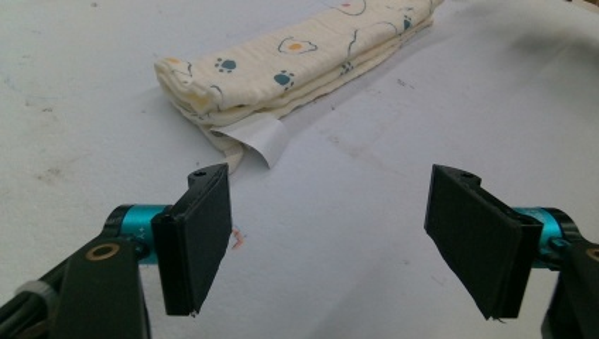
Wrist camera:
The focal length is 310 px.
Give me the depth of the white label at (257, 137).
18.0 centimeters.
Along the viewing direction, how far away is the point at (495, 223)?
It's 7.1 centimeters away.
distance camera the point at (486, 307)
Roughly 7.2 centimeters.
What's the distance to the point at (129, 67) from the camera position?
Roughly 22.9 centimeters.
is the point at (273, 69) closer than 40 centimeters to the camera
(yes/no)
yes
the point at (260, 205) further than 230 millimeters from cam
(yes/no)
no
